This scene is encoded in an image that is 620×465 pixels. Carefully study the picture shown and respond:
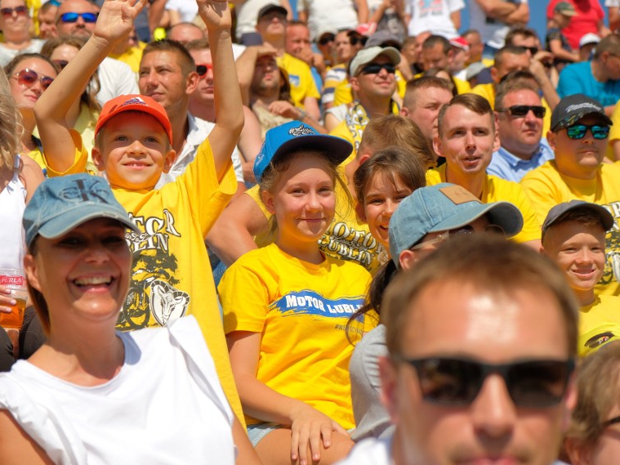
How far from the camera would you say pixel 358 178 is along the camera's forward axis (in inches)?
336

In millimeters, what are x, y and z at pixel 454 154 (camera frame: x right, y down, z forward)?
(832, -446, 10750)

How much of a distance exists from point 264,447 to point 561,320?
4.20 metres

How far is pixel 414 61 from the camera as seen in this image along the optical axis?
66.6 feet

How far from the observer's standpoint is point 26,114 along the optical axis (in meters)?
11.3

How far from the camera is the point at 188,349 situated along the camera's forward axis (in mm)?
5457

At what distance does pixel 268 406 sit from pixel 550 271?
405cm

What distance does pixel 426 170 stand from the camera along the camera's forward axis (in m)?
10.8

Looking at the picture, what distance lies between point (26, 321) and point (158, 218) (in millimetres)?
699

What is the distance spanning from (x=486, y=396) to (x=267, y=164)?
5.46 metres

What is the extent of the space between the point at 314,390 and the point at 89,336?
7.87ft

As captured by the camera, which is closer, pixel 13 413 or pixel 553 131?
pixel 13 413

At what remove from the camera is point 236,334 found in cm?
759

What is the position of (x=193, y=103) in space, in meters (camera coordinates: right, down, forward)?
(-0.83, -0.92, 13.35)

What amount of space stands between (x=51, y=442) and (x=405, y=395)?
1872 millimetres

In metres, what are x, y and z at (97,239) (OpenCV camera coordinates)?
(-0.60, 0.02, 5.28)

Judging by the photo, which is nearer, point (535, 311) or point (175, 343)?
point (535, 311)

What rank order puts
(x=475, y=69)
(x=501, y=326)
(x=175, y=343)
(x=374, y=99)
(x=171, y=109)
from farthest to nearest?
(x=475, y=69) > (x=374, y=99) > (x=171, y=109) > (x=175, y=343) > (x=501, y=326)

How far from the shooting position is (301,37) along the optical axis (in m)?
20.1

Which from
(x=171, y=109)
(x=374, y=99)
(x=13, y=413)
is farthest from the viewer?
(x=374, y=99)

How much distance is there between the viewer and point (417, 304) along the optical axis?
3051mm

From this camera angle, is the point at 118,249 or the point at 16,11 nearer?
the point at 118,249

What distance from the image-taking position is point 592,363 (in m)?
4.48
